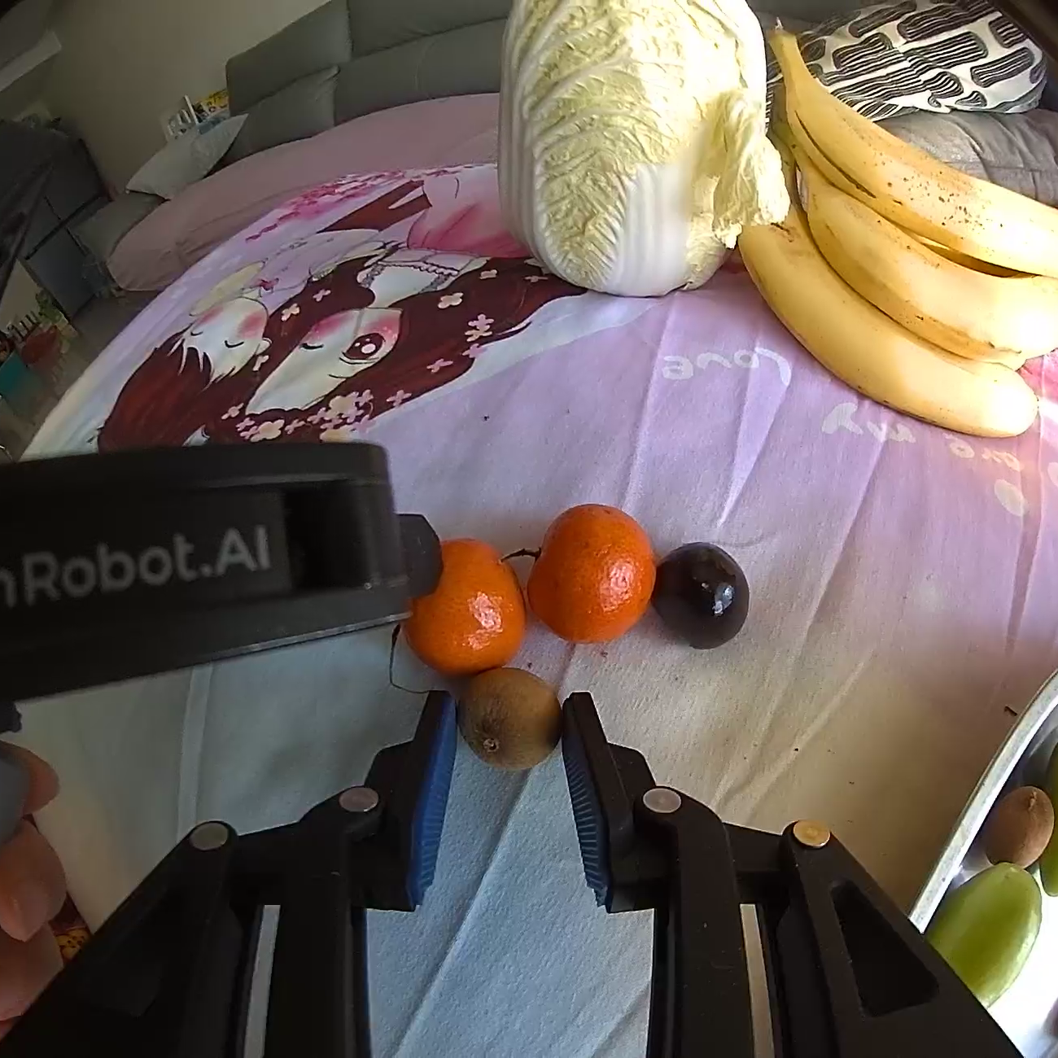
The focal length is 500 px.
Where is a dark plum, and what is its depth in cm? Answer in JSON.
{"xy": [699, 596], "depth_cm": 11.8}
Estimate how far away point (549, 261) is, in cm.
19.7
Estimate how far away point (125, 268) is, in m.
0.99
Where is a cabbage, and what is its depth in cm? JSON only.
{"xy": [636, 155], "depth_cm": 12.2}
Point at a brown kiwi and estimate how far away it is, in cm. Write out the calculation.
Position in the image: (509, 718)
Endpoints: (503, 768), (516, 669)
Apparent size = sqrt((516 - 503)^2 + (768 - 669)^2) = 100 px
Real size ≈ 2.5 cm
Depth = focal length * real size / apparent size = 500 * 2.5 / 100 = 12.5 cm
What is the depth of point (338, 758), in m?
0.14
